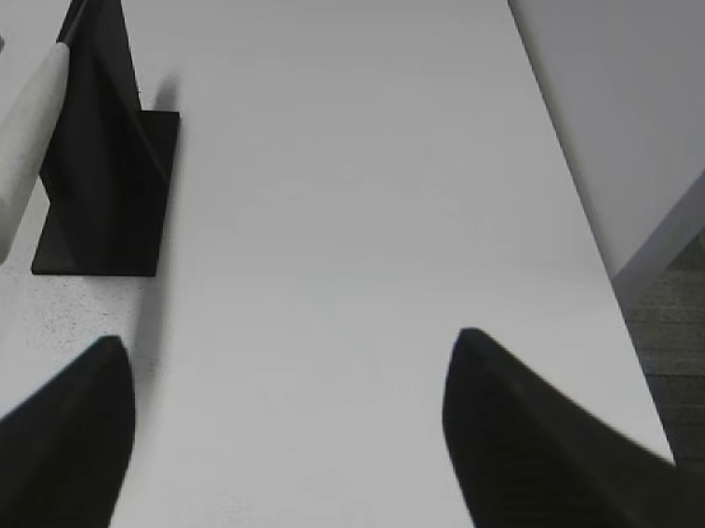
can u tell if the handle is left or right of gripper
left
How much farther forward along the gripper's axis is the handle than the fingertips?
16.6 centimetres
